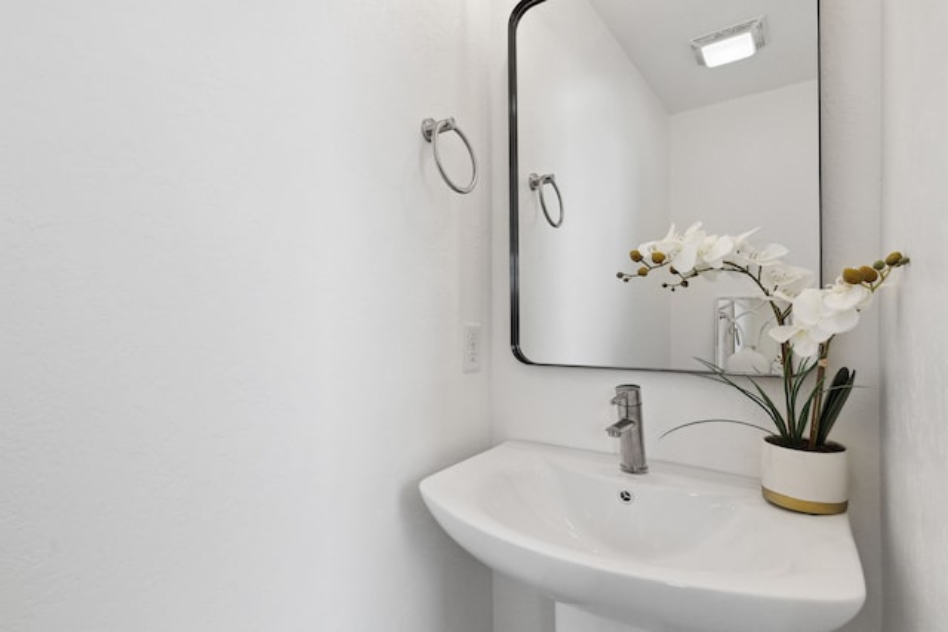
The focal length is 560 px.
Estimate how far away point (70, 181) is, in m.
0.58
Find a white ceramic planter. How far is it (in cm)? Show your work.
Pixel: (805, 478)
Edges: (760, 468), (848, 490)
Size in the image = √((848 − 760)² + (490 − 468)²) = 91 px
Actual size ≈ 13.0 cm
Depth = focal length × actual size / size in the image = 560 × 13.0 / 91 = 80.0 cm
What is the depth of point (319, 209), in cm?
83.0
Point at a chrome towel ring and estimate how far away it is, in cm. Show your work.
Pixel: (433, 139)
Edges: (431, 119), (470, 191)
Size in the image = √((470 − 431)² + (191 − 119)²) = 82 px
Actual size ≈ 15.2 cm
Depth = focal length × actual size / size in the image = 560 × 15.2 / 82 = 103.8 cm
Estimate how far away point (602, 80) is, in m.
1.16
